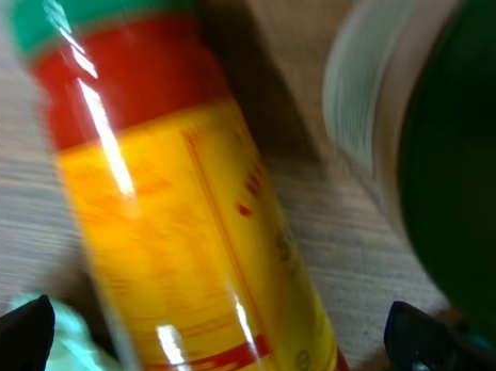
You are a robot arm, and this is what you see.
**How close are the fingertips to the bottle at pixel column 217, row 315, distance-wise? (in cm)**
approximately 2.7 centimetres

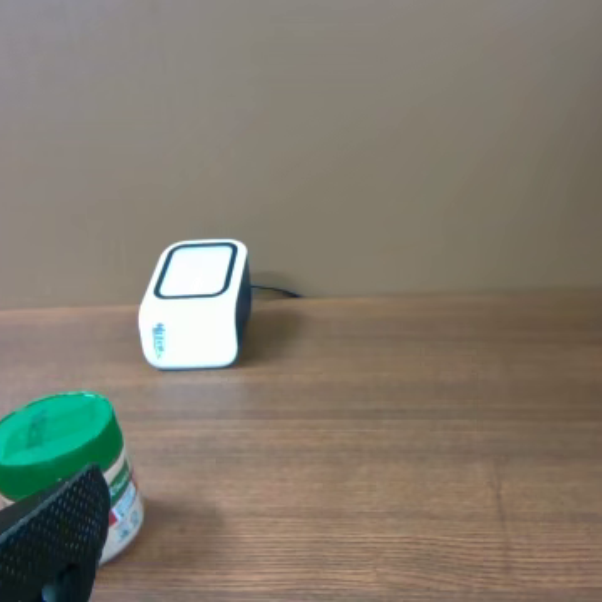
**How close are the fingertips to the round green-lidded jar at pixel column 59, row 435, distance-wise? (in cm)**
approximately 25.9 centimetres

